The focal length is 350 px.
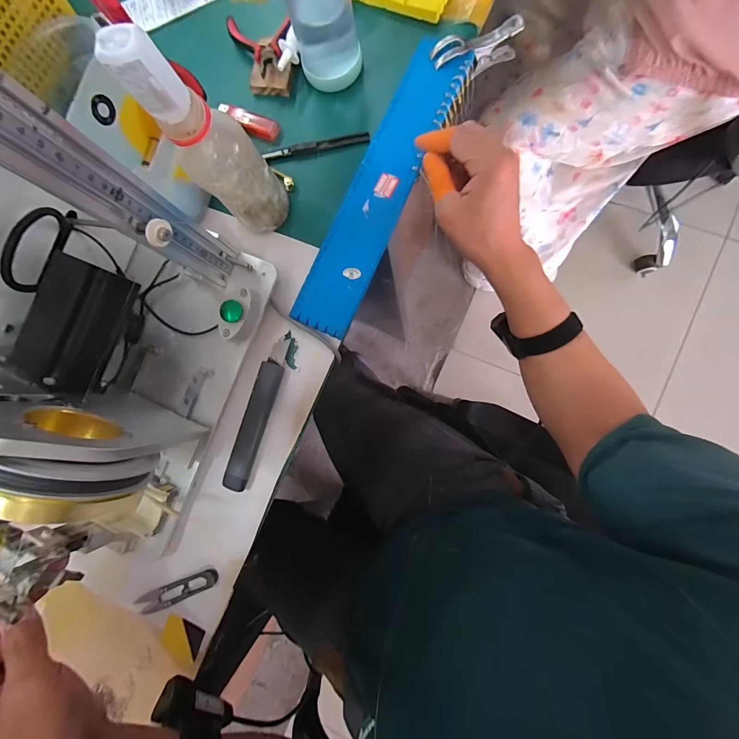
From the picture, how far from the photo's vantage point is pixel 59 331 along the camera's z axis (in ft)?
0.997

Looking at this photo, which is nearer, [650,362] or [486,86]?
[486,86]

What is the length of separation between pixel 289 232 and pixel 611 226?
1.037 m

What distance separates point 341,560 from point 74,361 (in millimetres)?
492

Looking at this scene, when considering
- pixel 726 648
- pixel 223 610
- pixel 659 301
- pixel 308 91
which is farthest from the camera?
pixel 659 301

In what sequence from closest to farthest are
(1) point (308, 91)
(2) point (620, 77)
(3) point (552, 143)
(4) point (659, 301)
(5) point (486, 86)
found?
(1) point (308, 91), (2) point (620, 77), (3) point (552, 143), (5) point (486, 86), (4) point (659, 301)

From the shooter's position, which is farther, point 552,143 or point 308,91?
point 552,143

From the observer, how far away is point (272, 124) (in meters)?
0.414

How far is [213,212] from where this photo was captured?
432 mm

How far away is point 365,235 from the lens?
385mm

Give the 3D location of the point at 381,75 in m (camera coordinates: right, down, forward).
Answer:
(0.015, -0.351, 0.422)

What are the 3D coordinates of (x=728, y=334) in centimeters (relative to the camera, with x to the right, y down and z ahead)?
(101.6, -9.9, 100.1)

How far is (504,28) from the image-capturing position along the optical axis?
0.393 m

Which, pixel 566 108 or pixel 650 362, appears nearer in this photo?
pixel 566 108

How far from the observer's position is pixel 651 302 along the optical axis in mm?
1047

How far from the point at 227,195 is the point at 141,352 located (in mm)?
212

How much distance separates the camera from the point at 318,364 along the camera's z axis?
39.3 cm

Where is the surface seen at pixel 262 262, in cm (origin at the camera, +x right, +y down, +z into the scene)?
(-12.0, -12.0, 39.5)

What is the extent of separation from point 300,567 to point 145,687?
0.818ft

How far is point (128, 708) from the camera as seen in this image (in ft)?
1.278

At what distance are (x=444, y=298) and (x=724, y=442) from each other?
890mm

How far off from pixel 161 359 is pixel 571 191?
2.820 feet

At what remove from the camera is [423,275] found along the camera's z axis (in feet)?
3.642
